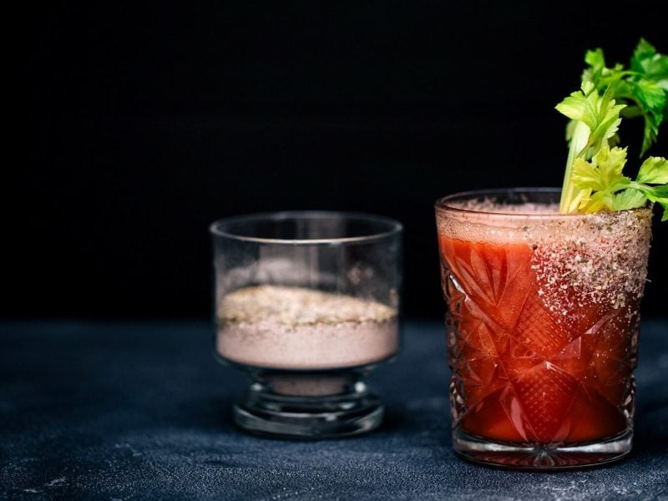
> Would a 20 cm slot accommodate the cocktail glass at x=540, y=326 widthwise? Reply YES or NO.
YES
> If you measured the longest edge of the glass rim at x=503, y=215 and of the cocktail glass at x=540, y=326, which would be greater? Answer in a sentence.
Comparing the glass rim at x=503, y=215 with the cocktail glass at x=540, y=326 by longest dimension, the larger is the cocktail glass.
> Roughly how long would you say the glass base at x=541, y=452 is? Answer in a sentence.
The length of the glass base at x=541, y=452 is about 6.9 cm.
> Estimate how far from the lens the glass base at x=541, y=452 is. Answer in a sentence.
Relative to the camera, the glass base at x=541, y=452 sits at a depth of 66.8 cm.
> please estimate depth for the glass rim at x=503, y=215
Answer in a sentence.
From the viewpoint of this photo, the glass rim at x=503, y=215 is 65.0 cm away.
